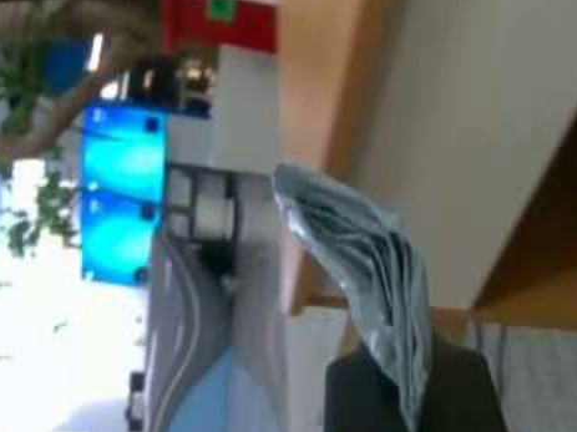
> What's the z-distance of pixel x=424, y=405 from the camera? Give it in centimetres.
About 11.4 centimetres.
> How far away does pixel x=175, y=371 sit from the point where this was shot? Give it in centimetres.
I'd estimate 584.0 centimetres.
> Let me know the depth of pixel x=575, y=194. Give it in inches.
About 24.7 inches from the camera.
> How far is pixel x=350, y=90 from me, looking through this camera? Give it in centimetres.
It's roughly 35.9 centimetres from the lens.
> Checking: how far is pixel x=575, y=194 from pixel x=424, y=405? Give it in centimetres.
It comes to 58.6 centimetres.
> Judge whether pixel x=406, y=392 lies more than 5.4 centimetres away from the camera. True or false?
true
